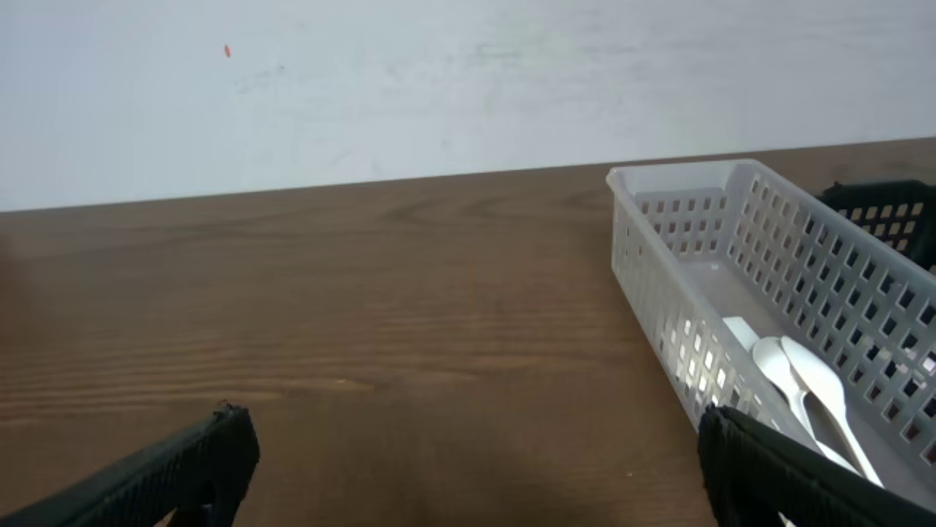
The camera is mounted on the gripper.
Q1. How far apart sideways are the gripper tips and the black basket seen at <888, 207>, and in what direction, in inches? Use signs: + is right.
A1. 13

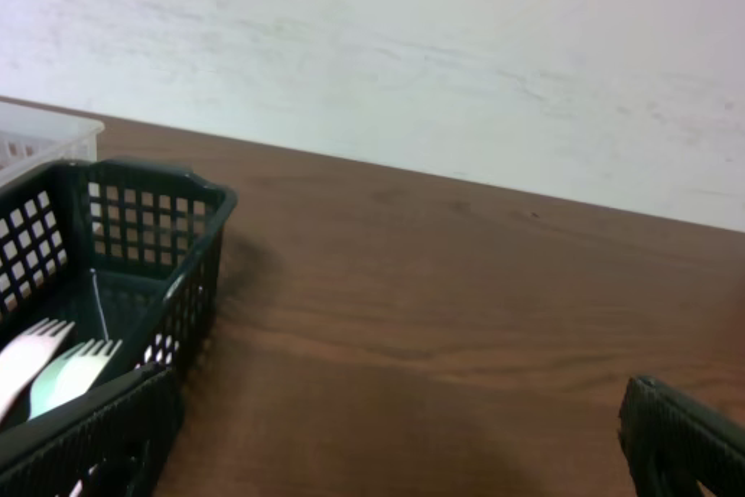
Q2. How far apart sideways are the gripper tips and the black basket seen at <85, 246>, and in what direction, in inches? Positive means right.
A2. -9

